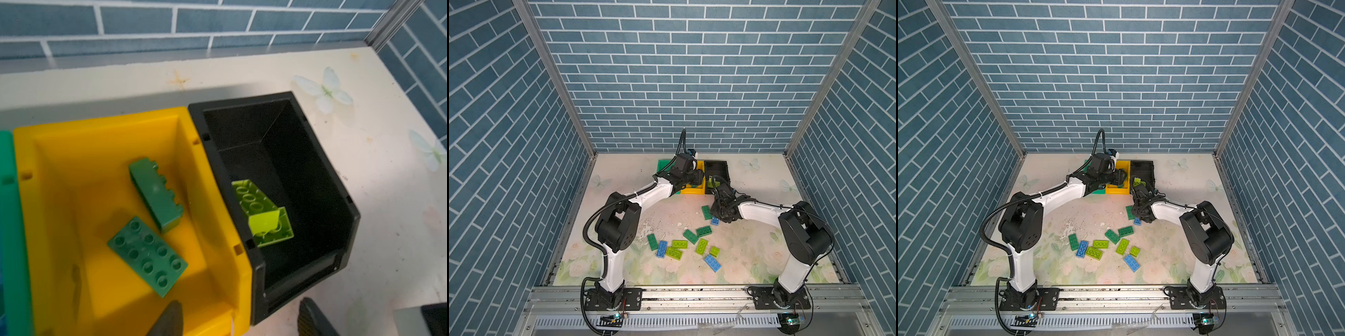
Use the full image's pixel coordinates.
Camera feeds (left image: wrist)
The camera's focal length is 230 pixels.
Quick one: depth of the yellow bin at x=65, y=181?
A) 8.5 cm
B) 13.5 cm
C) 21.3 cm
C

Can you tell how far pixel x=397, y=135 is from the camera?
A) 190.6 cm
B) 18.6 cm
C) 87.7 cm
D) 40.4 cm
D

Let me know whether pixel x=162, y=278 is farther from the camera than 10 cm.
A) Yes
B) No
A

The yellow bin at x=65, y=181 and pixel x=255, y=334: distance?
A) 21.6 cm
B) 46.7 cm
A

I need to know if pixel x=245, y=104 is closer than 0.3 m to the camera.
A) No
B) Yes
B

